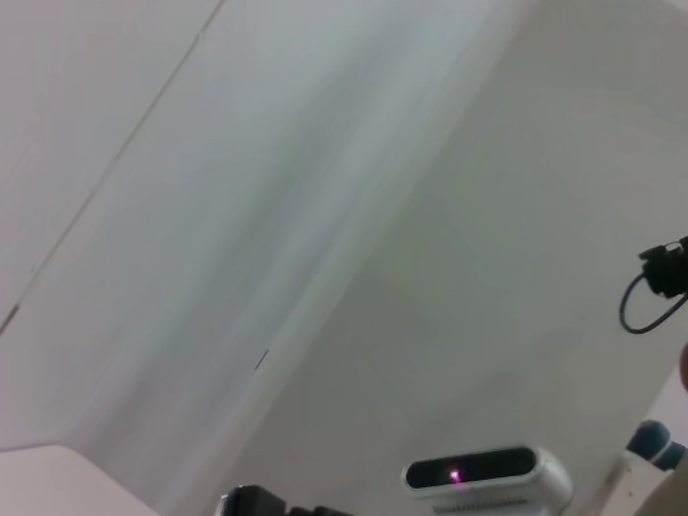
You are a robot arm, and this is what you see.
As far as I can tell, the spot at <439, 354> is 1.58 metres from the camera.
From where the picture was taken, the spot at <317, 258> is about 1.24 metres away.
The camera is separated from the spot at <677, 94> by 1.57 metres.
The spot at <431, 217> sits 1.60 metres from the camera.
Straight-line distance, the spot at <439, 354> to the spot at <317, 258>: 0.46 metres.
The distance from the spot at <677, 94> to the spot at <277, 383> is 1.00 metres.
